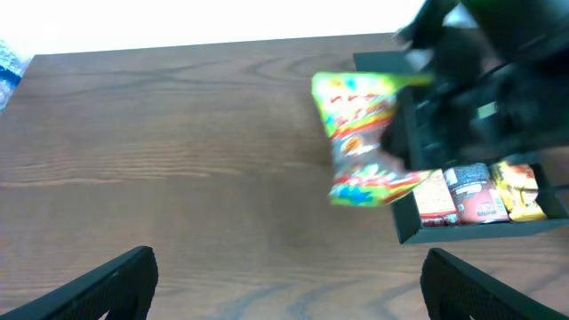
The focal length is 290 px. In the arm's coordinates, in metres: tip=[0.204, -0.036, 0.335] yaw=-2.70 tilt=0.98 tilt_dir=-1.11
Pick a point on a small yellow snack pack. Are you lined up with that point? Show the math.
Small yellow snack pack: at (514, 178)
Spot straight below the gripper: (291, 312)
Offset right in the image ≈ 0.310 m
Offset up in the image ≈ 0.165 m
Image right, in the arm's axes = (cos(yaw), sin(yaw)) = (cos(-2.70), sin(-2.70)) = (-0.904, -0.427)
Image up, in the arm's axes = (-sin(yaw), cos(yaw)) = (0.427, -0.904)
Move = offset right × image right + offset up × image up = 0.310 × (-0.904, -0.427) + 0.165 × (0.427, -0.904) = (-0.210, -0.282) m
Target = tip + move = (0.204, -0.036) + (-0.210, -0.282) = (-0.006, -0.318) m
Length of the move = √((-0.210)² + (-0.282)²) = 0.352 m
Lined up (within 0.02 m)? 0.352 ≥ 0.02, so no
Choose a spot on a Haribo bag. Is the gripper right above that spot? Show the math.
Haribo bag: at (354, 96)
Spot straight below the gripper: (291, 312)
Offset right in the image ≈ 0.070 m
Offset up in the image ≈ 0.207 m
Image right, in the arm's axes = (cos(yaw), sin(yaw)) = (cos(-2.70), sin(-2.70)) = (-0.904, -0.427)
Image up, in the arm's axes = (-sin(yaw), cos(yaw)) = (0.427, -0.904)
Move = offset right × image right + offset up × image up = 0.070 × (-0.904, -0.427) + 0.207 × (0.427, -0.904) = (0.025, -0.217) m
Target = tip + move = (0.204, -0.036) + (0.025, -0.217) = (0.229, -0.253) m
Length of the move = √(0.025² + (-0.217)²) = 0.218 m
Lined up (within 0.02 m)? 0.218 ≥ 0.02, so no
